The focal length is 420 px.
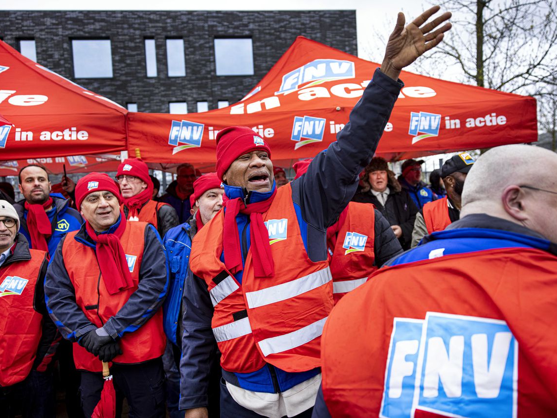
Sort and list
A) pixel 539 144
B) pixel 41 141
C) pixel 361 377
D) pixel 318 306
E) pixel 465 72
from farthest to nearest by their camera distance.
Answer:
pixel 539 144, pixel 465 72, pixel 41 141, pixel 318 306, pixel 361 377

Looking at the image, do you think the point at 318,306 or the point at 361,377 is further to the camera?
the point at 318,306

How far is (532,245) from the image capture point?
36.9 inches

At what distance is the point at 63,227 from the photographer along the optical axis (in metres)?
4.09

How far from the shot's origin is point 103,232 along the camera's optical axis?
2966 mm

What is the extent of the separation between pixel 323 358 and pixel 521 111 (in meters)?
4.20

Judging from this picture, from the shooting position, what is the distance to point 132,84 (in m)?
21.4

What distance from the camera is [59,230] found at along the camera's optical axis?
407 centimetres

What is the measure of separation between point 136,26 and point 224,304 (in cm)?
2254

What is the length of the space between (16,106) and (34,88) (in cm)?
43

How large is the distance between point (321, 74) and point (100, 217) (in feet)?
10.4

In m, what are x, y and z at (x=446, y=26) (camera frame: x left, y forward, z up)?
(-0.62, 1.56, 0.68)

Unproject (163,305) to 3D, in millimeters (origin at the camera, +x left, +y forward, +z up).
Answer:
(817, 3031, -684)

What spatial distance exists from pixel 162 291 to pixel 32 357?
3.76ft

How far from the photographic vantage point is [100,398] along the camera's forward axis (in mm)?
2838

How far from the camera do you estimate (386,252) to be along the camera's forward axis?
290 centimetres

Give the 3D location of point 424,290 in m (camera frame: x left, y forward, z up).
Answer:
(-0.35, 1.00, -0.19)

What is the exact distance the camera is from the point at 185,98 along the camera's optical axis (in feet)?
71.8

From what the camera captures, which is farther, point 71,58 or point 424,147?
point 71,58

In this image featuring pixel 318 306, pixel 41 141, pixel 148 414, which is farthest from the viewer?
pixel 41 141

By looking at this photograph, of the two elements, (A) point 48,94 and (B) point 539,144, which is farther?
(B) point 539,144

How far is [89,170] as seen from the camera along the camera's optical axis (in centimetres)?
860

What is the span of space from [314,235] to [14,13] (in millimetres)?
24362
